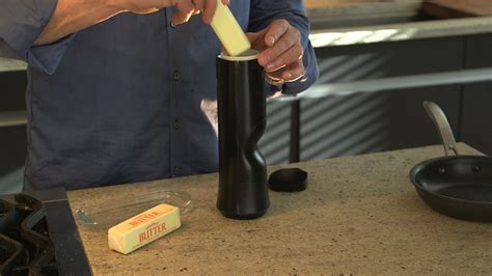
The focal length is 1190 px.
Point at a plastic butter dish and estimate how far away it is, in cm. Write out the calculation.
Location: (129, 209)
Edge pixels: (76, 219), (190, 196)
Apparent span = √((190 - 76)² + (219 - 196)²) = 116 px
True span ≈ 18.1 cm
Depth = focal length · true span / apparent span = 1190 · 18.1 / 116 = 185.7 cm
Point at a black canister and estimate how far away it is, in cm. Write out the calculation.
Location: (242, 137)
Edge pixels: (240, 56), (242, 218)
Apparent span = √((242 - 240)² + (218 - 56)²) = 162 px
True span ≈ 24.4 cm
Depth = focal length · true span / apparent span = 1190 · 24.4 / 162 = 179.2 cm
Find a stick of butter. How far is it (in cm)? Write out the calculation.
Location: (143, 228)
Edge pixels: (109, 244), (179, 212)
Apparent span = √((179 - 109)² + (244 - 212)²) = 77 px
True span ≈ 11.2 cm
Depth = focal length · true span / apparent span = 1190 · 11.2 / 77 = 173.1 cm
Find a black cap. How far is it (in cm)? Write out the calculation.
Location: (288, 181)
Edge pixels: (268, 182), (306, 178)
Apparent span = √((306 - 268)² + (182 - 178)²) = 38 px
True span ≈ 6.3 cm
Depth = focal length · true span / apparent span = 1190 · 6.3 / 38 = 197.3 cm
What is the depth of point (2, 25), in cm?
181.2
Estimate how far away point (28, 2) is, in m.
1.80
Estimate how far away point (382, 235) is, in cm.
177.5
